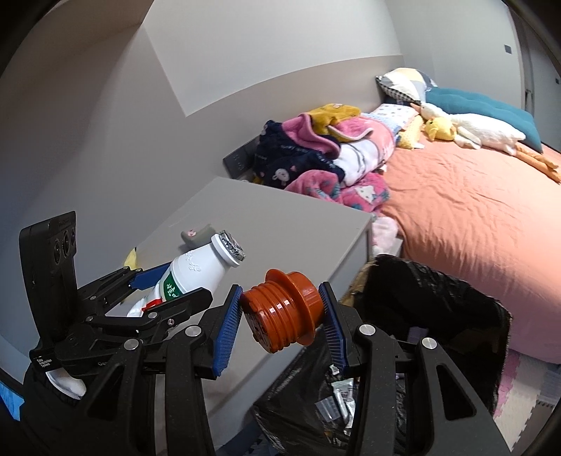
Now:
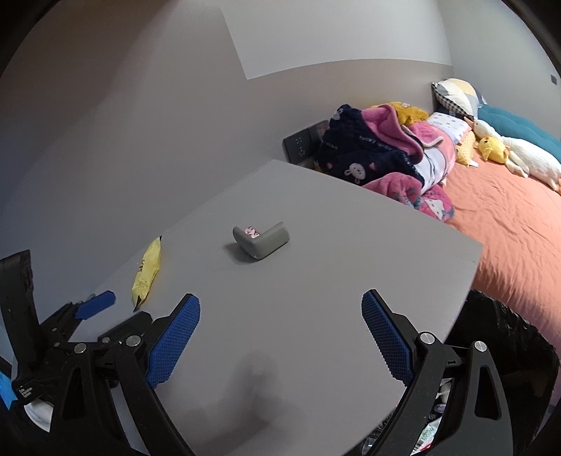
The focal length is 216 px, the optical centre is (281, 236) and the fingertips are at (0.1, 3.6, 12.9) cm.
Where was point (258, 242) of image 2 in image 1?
[195, 239]
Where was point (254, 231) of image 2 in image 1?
[195, 232]
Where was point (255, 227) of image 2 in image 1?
[195, 230]
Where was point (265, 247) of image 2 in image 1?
[200, 242]
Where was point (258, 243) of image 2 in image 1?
[196, 240]
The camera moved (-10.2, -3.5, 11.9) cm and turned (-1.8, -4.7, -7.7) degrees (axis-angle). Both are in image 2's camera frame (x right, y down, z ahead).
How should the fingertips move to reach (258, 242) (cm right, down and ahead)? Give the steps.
Same point in image 1: (195, 239)
Lens distortion: too large to triangulate
Depth ≈ 28.2 cm
Right of the camera = (x − centre x) × depth / focal length = (258 − 281) × 28.2 / 216 = -3.0 cm
Down from the camera = (y − centre y) × depth / focal length = (242 − 236) × 28.2 / 216 = 0.8 cm
From the fingertips = (right, down, depth) − fingertips = (-3.0, 0.8, 28.2) − (0.1, 3.6, 12.9) = (-3.1, -2.8, 15.3) cm
Would closing now pinch that exact spot? no
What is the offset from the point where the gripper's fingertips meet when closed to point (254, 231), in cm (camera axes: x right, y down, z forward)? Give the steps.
Same point in image 1: (195, 232)
Lens distortion: too large to triangulate
Depth ≈ 31.3 cm
Right of the camera = (x − centre x) × depth / focal length = (254 − 281) × 31.3 / 216 = -3.9 cm
Down from the camera = (y − centre y) × depth / focal length = (231 − 236) × 31.3 / 216 = -0.7 cm
From the fingertips = (right, down, depth) − fingertips = (-3.9, -0.7, 31.3) − (0.1, 3.6, 12.9) = (-4.0, -4.3, 18.4) cm
Would closing now pinch that exact spot? no
